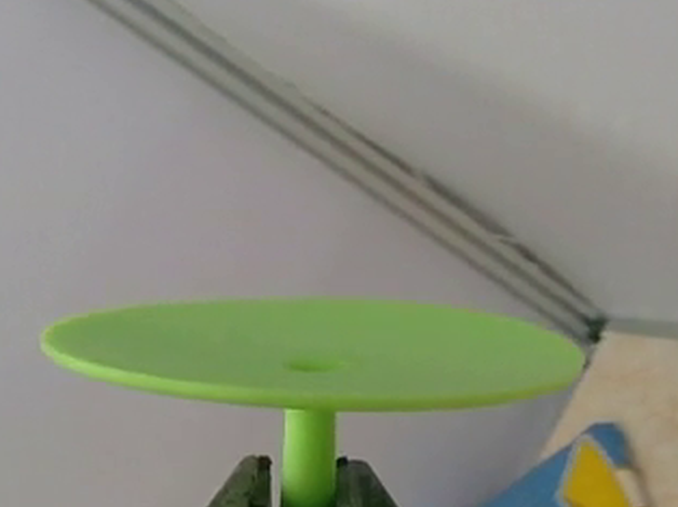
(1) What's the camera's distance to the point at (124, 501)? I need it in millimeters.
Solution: The camera sees the point at (124, 501) at a depth of 707 mm.
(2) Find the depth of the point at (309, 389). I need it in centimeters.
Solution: The estimated depth of the point at (309, 389) from the camera is 10.7 cm.
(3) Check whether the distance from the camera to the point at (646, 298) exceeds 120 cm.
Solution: nope
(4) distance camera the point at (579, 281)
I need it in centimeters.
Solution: The camera is separated from the point at (579, 281) by 83.4 cm.
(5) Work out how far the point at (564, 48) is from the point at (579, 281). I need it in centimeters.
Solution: distance from the point at (564, 48) to the point at (579, 281) is roughly 38.1 cm
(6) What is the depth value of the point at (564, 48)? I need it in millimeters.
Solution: The camera is separated from the point at (564, 48) by 499 mm.
